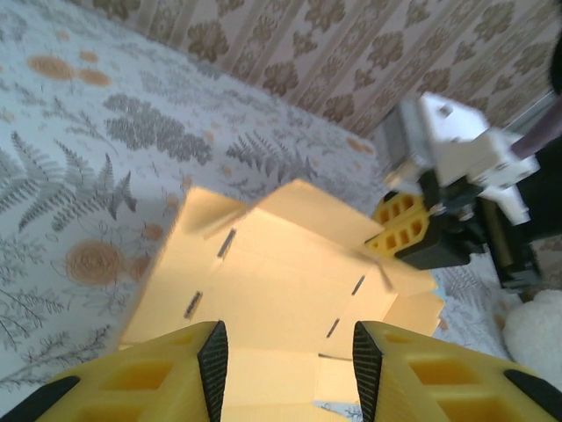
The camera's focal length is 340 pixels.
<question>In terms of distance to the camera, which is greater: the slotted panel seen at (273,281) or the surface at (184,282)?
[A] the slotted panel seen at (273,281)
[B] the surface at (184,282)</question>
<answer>[A]</answer>
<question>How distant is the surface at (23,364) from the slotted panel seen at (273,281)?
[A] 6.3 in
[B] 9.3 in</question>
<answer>[A]</answer>
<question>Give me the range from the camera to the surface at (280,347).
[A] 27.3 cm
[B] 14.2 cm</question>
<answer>[A]</answer>
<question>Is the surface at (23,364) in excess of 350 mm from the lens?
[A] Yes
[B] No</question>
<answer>[B]</answer>
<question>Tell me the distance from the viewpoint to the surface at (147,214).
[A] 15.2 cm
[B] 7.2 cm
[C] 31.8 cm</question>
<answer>[C]</answer>
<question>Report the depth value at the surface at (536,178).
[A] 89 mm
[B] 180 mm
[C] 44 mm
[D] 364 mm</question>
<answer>[B]</answer>
